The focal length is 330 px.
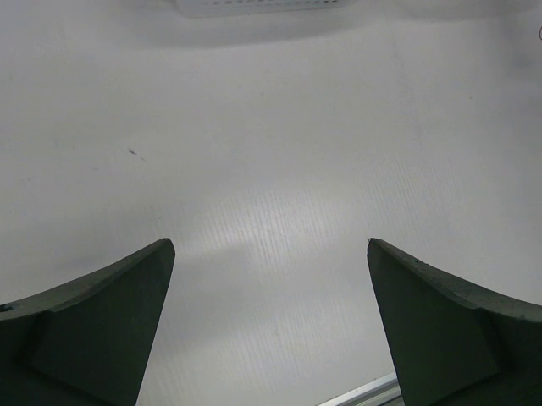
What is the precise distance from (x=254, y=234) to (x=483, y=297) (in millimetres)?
246

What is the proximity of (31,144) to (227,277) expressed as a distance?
20.5 centimetres

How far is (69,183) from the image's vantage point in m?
0.290

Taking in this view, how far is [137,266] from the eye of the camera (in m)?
0.113

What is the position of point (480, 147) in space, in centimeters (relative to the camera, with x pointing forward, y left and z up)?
(38.3, -25.7, 7.5)

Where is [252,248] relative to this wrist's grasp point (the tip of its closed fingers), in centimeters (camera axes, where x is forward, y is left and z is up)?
(16.7, 0.9, -1.8)

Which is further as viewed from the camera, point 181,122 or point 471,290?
point 181,122

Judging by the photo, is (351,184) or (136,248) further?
(351,184)

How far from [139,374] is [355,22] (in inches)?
15.45

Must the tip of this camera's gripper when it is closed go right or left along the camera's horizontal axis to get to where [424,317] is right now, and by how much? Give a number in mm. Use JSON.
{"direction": "right", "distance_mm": 48}

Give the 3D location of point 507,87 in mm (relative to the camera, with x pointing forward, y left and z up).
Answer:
(400, -303, 153)

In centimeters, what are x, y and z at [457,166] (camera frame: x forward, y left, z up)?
(37.3, -22.3, 5.2)

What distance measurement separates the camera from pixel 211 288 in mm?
306

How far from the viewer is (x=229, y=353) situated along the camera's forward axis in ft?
1.000

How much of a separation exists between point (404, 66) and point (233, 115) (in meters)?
0.209

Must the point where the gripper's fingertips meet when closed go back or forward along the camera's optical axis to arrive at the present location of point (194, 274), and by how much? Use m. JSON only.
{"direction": "forward", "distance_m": 0.155}

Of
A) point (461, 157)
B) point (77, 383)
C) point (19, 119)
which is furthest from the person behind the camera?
point (461, 157)

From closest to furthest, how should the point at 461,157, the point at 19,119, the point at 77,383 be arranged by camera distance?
the point at 77,383 → the point at 19,119 → the point at 461,157

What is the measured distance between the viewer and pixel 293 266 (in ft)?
1.061

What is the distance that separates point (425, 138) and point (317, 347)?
256 mm

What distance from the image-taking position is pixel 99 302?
0.292 feet

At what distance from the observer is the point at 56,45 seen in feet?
0.974

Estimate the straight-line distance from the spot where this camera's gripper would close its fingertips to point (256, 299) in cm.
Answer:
17.7

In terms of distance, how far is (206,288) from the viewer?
0.305m

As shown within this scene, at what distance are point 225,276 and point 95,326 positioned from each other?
225 millimetres

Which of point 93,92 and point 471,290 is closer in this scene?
point 471,290

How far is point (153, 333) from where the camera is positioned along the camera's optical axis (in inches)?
5.03
